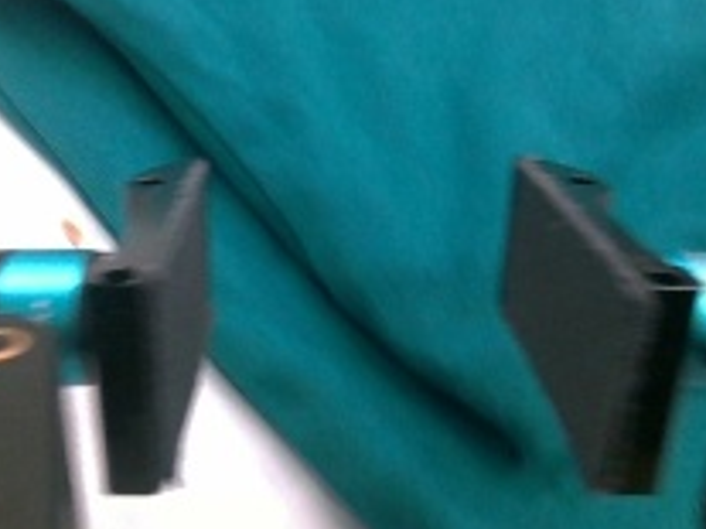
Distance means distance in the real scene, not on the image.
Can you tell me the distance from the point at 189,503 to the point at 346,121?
8.9 centimetres

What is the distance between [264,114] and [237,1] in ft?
0.111

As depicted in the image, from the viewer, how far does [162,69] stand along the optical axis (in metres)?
0.159

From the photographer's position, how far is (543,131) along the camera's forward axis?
17.9 cm

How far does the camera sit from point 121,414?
0.081 m

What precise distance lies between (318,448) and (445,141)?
7.7 cm

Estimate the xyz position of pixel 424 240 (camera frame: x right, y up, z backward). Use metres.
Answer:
(0.015, 0.005, -0.156)

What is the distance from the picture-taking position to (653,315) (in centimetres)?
7.8

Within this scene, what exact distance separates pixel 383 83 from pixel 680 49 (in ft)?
0.273

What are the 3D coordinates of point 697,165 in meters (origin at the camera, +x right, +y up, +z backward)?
(0.081, 0.024, -0.180)

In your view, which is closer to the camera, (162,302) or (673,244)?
(162,302)

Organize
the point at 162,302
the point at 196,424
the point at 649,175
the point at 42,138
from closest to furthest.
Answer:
the point at 162,302 → the point at 196,424 → the point at 42,138 → the point at 649,175

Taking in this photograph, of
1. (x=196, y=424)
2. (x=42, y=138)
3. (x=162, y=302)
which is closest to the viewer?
(x=162, y=302)

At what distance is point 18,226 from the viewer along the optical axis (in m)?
0.144

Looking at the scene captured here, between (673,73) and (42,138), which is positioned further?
(673,73)

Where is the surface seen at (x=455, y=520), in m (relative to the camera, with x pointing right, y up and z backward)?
(0.017, -0.043, -0.129)

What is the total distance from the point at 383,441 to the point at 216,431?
0.029m

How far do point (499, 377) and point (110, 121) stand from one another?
97mm

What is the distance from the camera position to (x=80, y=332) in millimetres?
80

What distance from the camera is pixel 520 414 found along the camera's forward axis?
0.460 ft

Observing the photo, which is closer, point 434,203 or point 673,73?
point 434,203

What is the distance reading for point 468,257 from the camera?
0.156 metres

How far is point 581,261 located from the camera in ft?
0.295
